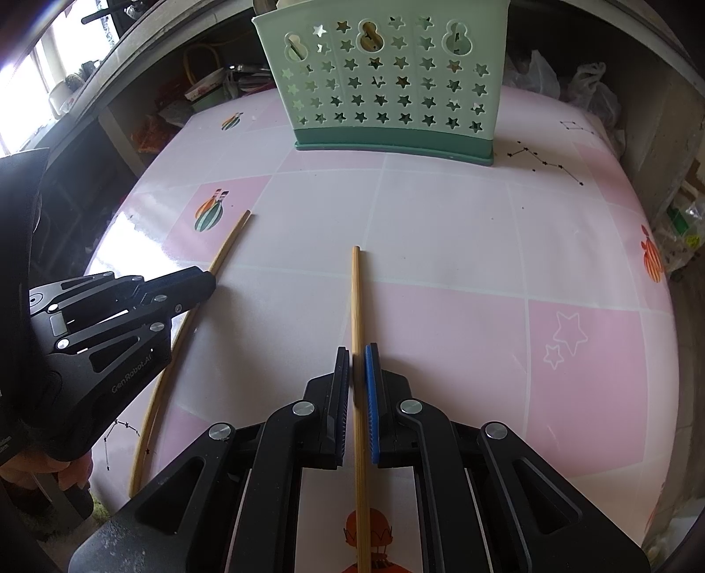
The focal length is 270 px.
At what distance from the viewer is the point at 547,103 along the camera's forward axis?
0.241 meters

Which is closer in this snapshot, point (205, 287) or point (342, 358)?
point (342, 358)

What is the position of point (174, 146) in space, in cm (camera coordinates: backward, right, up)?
(-32.9, -31.5, 24.2)

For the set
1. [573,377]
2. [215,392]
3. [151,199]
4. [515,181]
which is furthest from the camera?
[151,199]

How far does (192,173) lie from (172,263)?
0.142m

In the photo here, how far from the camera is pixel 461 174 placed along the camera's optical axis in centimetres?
18.3

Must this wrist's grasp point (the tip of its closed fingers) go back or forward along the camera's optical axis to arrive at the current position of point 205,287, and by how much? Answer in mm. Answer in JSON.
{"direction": "forward", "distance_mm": 21}

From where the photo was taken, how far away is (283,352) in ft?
0.443

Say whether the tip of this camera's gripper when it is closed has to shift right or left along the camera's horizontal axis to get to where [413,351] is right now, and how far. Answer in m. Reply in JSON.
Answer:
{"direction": "right", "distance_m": 0.024}

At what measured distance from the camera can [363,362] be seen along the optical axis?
0.124 metres

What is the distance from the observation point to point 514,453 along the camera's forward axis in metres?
0.055

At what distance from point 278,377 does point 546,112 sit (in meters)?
0.402

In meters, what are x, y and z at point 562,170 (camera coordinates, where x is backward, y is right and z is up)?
(-0.174, 0.180, 0.106)

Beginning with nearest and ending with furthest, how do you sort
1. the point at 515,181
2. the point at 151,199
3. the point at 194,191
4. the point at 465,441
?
the point at 465,441 < the point at 515,181 < the point at 194,191 < the point at 151,199

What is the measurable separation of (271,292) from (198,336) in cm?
5.7

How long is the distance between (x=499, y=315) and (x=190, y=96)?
3.003 feet

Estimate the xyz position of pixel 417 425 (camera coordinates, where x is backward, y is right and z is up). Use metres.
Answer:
(-0.071, 0.017, -0.040)

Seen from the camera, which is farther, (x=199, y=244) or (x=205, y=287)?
(x=199, y=244)

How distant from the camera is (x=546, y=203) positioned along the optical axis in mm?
159

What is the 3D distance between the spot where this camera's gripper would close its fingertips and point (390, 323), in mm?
25

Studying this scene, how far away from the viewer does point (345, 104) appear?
18.0 centimetres

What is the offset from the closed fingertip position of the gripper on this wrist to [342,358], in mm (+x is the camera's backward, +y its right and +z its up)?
(18, -9, 8)

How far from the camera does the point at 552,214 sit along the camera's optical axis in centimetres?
15.3

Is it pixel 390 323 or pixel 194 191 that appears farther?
pixel 194 191

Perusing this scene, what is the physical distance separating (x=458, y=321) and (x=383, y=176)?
0.406 feet

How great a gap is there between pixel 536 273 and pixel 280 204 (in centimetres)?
18.3

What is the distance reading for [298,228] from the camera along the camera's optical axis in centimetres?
17.7
